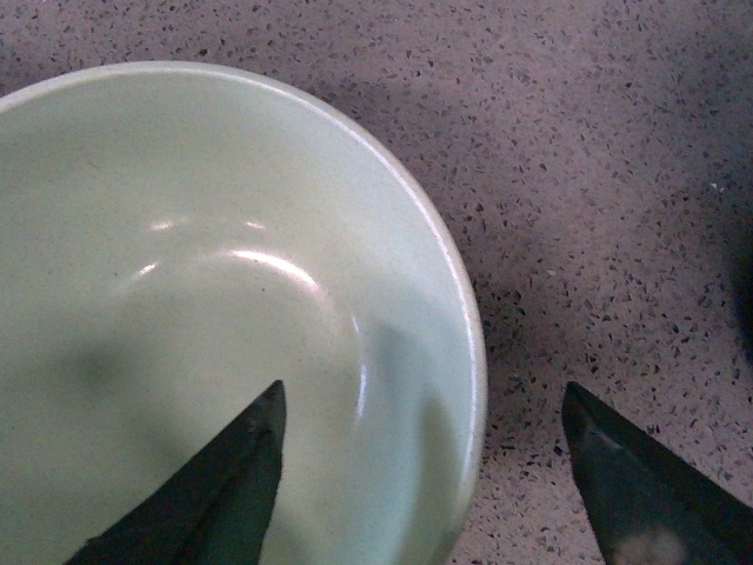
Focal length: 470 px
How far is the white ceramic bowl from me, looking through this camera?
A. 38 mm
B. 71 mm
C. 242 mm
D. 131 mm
D
